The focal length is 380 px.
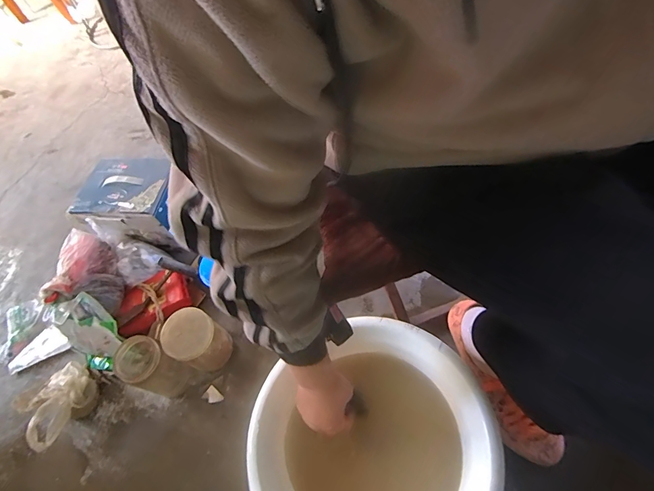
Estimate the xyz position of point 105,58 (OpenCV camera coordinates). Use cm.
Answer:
(-81.2, -68.4, 138.3)

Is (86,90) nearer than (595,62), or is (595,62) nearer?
(595,62)

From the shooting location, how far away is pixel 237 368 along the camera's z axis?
68.9 cm

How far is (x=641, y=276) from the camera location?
1.402 feet

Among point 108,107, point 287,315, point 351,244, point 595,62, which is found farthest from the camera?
point 108,107

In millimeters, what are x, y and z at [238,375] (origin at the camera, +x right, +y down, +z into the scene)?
(-161, 237, 683)

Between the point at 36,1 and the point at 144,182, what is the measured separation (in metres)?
1.49

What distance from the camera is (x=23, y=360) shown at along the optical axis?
29.07 inches

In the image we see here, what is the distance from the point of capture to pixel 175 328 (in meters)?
0.62

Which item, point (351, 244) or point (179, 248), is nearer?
point (351, 244)

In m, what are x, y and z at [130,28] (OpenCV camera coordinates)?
(-0.085, -0.094, 0.163)

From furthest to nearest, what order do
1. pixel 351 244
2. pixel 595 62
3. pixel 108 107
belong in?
pixel 108 107, pixel 351 244, pixel 595 62

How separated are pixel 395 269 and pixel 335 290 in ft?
0.23

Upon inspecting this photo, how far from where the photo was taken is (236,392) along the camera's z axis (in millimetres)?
669

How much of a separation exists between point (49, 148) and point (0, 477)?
2.917ft

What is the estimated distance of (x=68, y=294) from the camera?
0.69 m

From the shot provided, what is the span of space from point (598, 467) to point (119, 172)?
3.294ft

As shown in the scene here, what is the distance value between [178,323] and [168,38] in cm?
54.5

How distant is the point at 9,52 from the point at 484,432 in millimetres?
2023

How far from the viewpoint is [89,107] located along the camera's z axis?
1.25 meters

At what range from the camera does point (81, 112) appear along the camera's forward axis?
122.0 cm

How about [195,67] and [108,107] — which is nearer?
[195,67]

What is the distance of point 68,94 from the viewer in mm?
1290
